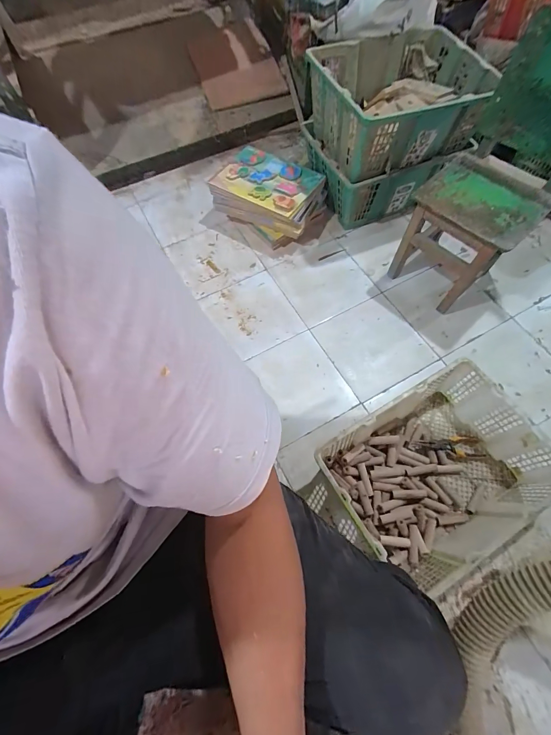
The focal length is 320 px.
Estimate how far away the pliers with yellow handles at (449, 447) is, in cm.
87.1
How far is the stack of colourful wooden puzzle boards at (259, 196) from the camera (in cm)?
120.5
